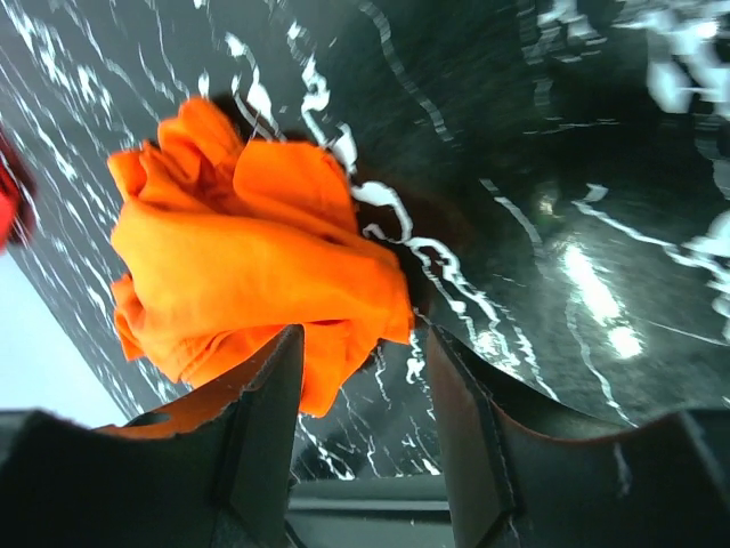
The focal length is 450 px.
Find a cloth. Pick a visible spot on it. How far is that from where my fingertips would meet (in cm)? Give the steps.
Where the fingertips would meet: pixel (364, 337), depth ≈ 14.9 cm
Cloth: pixel (240, 244), depth ≈ 21.9 cm
Ahead = object depth - fingertip depth = 21.9 - 14.9 = 7.0 cm
Right of the fingertips ≈ -6.2 cm
Down from the fingertips ≈ -3.6 cm
Straight-line distance = √(ahead² + right² + down²) = √(7.0² + (-6.2)² + (-3.6)²) = 10.0 cm
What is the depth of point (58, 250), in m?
0.566
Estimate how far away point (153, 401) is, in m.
0.608
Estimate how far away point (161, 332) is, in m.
0.286
